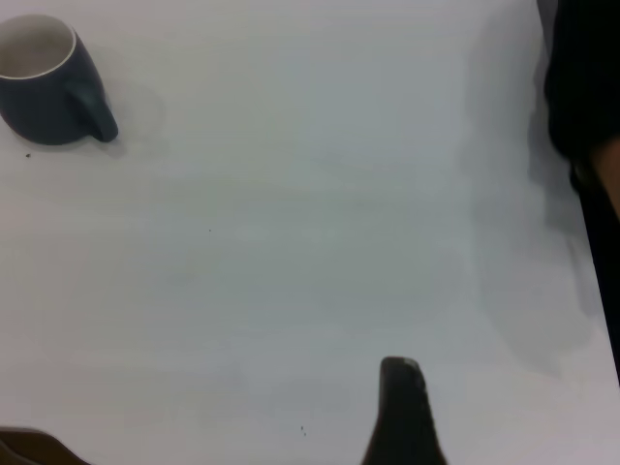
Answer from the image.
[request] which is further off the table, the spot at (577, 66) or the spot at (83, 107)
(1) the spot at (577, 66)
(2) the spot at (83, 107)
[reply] 1
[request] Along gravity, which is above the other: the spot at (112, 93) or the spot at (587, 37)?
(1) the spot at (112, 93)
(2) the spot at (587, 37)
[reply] 2
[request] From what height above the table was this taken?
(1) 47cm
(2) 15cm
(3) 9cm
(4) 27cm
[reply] 1
